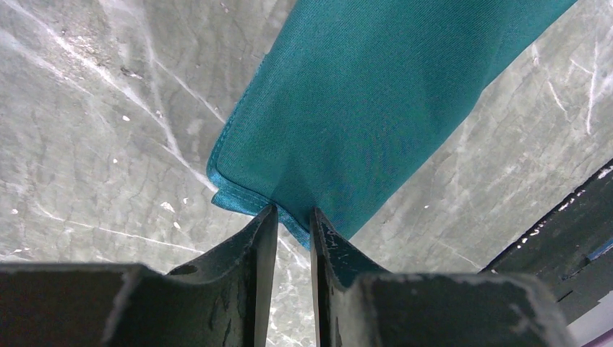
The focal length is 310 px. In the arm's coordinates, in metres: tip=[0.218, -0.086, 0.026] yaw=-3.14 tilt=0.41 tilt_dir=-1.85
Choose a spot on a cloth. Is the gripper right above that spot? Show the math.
Cloth: at (377, 70)
Going straight down, the gripper lands at: (292, 212)
Offset right in the picture ≈ 0.032 m
Offset up in the picture ≈ 0.066 m
Picture right, in the arm's axes = (cos(yaw), sin(yaw)) = (cos(-3.14), sin(-3.14)) = (-1.000, -0.002)
Picture up, in the arm's axes = (-sin(yaw), cos(yaw)) = (0.002, -1.000)
Move = offset right × picture right + offset up × picture up = 0.032 × (-1.000, -0.002) + 0.066 × (0.002, -1.000) = (-0.032, -0.066) m
Goal = tip + move = (0.218, -0.086) + (-0.032, -0.066) = (0.186, -0.152) m
Length of the move = √((-0.032)² + (-0.066)²) = 0.073 m
Lined up (within 0.02 m)? 0.073 ≥ 0.02, so no
